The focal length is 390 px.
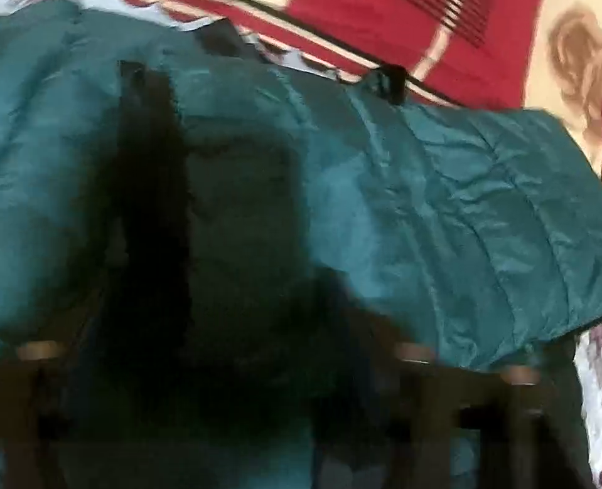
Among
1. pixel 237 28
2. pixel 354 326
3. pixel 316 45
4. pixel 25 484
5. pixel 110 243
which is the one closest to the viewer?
pixel 25 484

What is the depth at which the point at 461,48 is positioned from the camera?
0.322 m

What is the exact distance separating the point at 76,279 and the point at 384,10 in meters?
0.302

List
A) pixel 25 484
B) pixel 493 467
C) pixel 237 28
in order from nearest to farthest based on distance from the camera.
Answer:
pixel 25 484 < pixel 493 467 < pixel 237 28

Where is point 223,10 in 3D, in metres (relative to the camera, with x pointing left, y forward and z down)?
(0.051, 0.246, -0.171)

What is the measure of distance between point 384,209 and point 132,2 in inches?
8.97

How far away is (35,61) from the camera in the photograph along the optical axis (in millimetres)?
131

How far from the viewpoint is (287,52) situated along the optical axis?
0.929ft

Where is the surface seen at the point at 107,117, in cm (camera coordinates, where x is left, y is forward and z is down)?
(7.8, 14.0, -5.1)

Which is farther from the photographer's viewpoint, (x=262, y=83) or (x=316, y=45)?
(x=316, y=45)

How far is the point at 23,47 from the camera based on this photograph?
13.0cm

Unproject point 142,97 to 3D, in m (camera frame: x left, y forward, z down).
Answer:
(0.051, 0.113, -0.048)

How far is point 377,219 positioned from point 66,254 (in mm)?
112

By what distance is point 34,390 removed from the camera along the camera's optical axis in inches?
2.30

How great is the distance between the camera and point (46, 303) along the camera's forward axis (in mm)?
108

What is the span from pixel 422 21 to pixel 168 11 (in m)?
0.219

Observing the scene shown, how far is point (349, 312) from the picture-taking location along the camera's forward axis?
100 mm

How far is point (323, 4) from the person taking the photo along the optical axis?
26.3cm

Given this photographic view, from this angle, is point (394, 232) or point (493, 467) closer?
point (493, 467)

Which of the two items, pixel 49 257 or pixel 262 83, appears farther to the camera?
pixel 262 83

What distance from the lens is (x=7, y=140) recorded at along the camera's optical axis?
115mm

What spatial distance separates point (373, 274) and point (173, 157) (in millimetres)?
80
